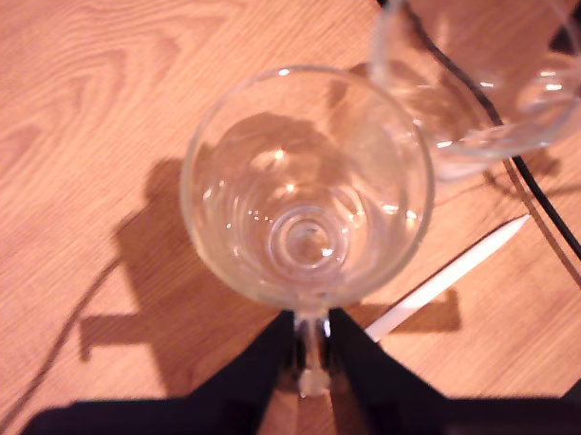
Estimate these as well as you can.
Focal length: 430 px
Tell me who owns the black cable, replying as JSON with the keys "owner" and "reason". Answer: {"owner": null, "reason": "The photo doesn't show who owns the cable, so I can't tell."}
i need the depth for the spot at pixel (468,192)
Measure in cm. Format: JSON Answer: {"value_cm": 23.2}
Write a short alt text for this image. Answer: Two clear glasses, a white pointed object and a black cable on a wood-grain surface, seen from above a dark gripper.
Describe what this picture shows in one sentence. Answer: A close view from above shows a clear glass with a handle held near a dark gripper over a wood-grain surface, with another clear glass, a slim white pointed object and a black cable nearby.
